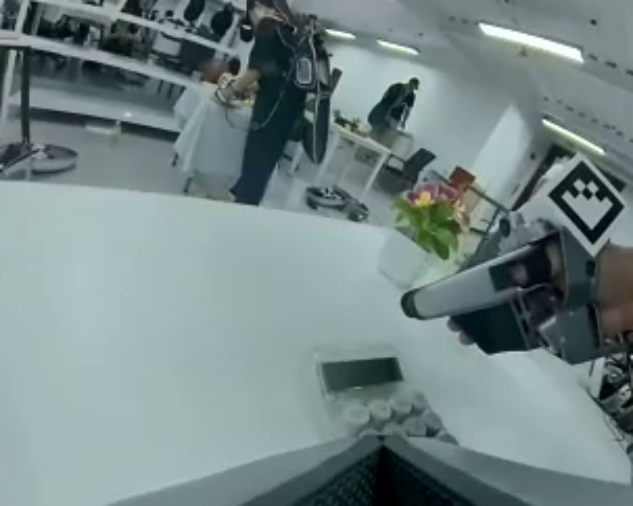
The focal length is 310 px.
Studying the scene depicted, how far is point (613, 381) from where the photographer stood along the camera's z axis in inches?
75.04

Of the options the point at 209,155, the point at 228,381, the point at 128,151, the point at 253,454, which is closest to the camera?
the point at 253,454

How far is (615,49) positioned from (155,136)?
466.3 cm

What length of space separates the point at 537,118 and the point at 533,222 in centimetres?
567.0

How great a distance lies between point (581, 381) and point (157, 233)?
3417 millimetres

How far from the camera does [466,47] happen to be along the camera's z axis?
4.013m

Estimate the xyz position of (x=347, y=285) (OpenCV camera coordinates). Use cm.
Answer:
(3.8, 4.0, 38.6)

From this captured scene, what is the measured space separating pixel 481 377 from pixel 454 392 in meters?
0.066

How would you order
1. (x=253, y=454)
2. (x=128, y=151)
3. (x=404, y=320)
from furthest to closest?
(x=128, y=151)
(x=404, y=320)
(x=253, y=454)

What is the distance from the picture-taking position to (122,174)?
2149 mm

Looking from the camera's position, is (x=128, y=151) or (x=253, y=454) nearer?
(x=253, y=454)

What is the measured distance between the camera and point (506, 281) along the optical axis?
198 millimetres

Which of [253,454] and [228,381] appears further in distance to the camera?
[228,381]

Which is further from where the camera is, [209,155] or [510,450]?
[209,155]

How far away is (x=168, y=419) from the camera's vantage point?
0.561 ft

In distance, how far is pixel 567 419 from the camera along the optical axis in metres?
0.314

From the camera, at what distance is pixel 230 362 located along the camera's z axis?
226mm

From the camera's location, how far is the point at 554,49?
222.2 cm

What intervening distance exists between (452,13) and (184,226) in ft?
16.684

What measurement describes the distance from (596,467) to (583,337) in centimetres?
26.6

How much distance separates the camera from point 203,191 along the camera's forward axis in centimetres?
235.3

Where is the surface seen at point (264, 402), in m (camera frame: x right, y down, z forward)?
(-0.039, 0.104, 0.209)

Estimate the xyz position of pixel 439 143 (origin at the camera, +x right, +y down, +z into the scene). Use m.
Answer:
(1.965, -1.845, 4.787)
